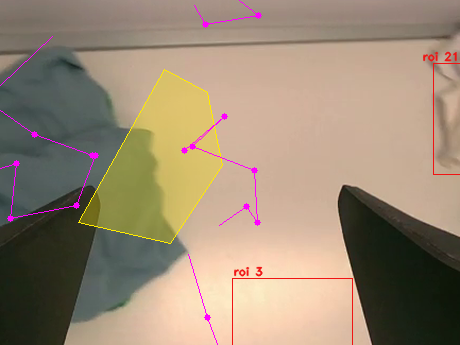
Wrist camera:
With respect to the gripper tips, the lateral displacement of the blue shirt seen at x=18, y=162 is 19cm left.
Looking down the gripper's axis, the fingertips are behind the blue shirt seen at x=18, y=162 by 15cm.
